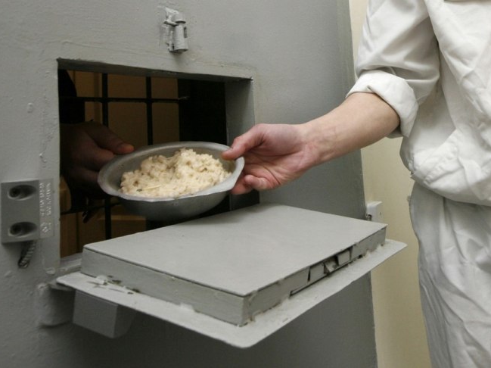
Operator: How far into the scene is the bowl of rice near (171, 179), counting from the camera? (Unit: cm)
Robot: 77.5 centimetres
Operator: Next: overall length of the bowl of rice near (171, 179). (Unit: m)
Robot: 0.184 metres
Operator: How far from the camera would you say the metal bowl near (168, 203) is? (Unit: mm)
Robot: 703 millimetres
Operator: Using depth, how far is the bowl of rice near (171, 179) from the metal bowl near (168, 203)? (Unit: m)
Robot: 0.077 metres
